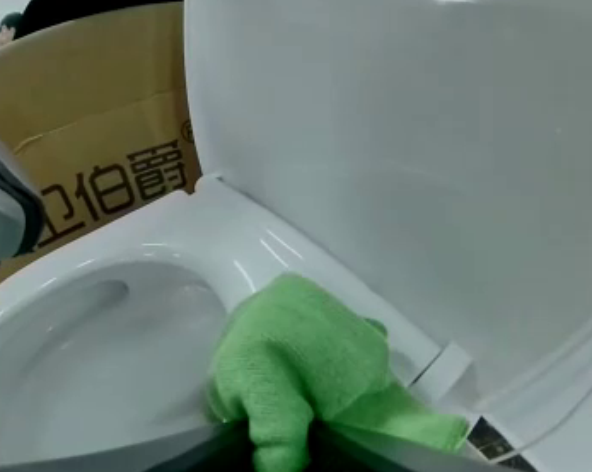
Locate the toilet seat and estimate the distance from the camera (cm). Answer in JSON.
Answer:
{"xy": [226, 220], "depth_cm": 23.2}

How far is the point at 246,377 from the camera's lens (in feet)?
0.295

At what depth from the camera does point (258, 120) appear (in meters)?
0.201

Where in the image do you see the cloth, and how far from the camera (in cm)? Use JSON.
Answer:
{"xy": [292, 380], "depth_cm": 9.2}

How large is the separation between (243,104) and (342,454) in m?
0.240

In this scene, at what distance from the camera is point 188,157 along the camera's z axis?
39.6 cm

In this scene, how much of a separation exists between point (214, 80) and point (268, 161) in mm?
108

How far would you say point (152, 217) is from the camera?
26.5 centimetres

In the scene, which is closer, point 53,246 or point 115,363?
point 115,363

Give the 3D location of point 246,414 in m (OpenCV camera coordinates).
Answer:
(-0.020, 0.072, 0.086)

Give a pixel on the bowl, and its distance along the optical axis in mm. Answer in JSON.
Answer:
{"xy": [87, 328], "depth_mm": 248}

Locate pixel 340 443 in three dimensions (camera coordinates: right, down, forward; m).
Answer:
(0.017, 0.070, 0.069)

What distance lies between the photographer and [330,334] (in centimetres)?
10.4

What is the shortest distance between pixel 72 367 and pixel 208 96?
35.0 centimetres

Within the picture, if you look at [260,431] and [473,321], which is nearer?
[260,431]

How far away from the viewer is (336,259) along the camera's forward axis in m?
0.174

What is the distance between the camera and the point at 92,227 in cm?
33.3

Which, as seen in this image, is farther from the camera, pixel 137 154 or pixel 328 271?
pixel 137 154

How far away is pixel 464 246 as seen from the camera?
3.93 inches
